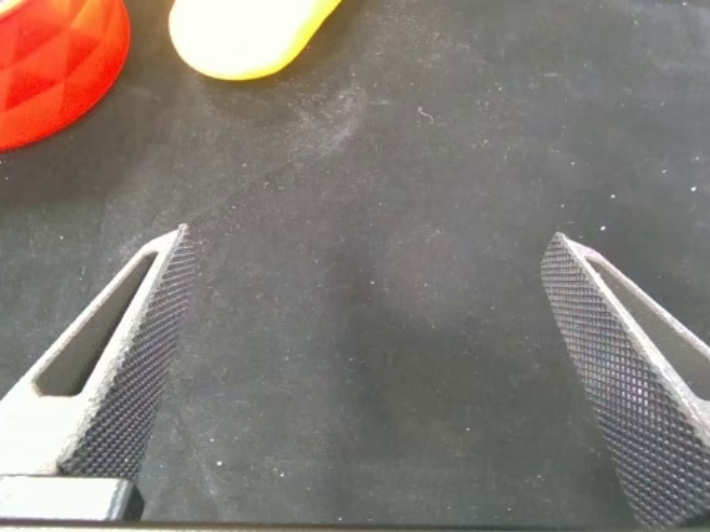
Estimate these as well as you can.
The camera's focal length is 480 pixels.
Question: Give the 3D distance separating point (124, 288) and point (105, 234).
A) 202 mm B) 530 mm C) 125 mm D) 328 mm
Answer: C

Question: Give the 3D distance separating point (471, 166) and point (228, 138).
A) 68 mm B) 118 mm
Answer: B

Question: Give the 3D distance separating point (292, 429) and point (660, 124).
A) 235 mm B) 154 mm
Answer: A

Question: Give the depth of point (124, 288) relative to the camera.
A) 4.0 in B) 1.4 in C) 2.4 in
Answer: A

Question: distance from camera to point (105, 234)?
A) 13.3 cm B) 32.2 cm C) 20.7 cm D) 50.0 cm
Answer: C

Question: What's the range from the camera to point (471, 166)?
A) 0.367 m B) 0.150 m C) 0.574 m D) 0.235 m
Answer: D

